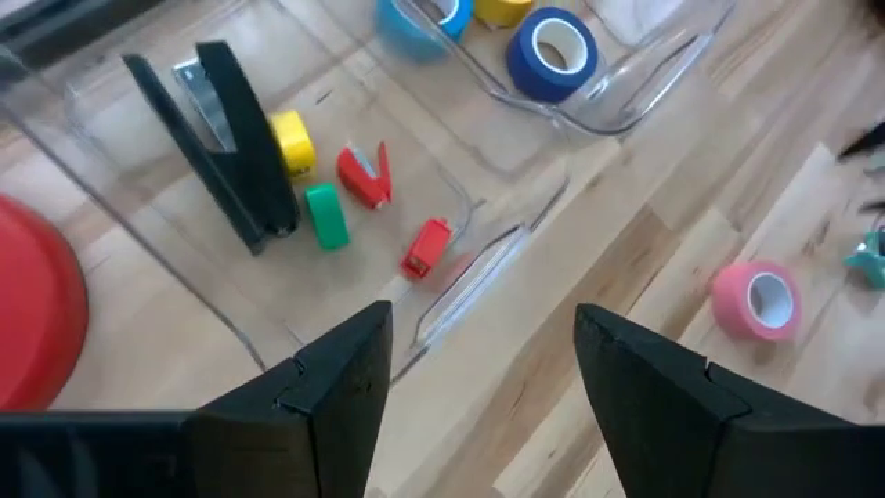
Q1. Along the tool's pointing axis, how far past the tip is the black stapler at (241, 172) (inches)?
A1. 5.8 inches in the pointing direction.

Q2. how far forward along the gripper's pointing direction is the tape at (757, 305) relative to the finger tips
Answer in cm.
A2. Still 22.9 centimetres.

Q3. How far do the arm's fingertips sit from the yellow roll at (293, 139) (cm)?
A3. I estimate 20.0 centimetres.

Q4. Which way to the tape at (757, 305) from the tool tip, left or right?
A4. I'd say right.

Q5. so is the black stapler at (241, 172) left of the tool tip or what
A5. yes

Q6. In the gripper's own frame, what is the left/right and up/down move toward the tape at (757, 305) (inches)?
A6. You'd move 9.5 inches to the right and 4.2 inches down.

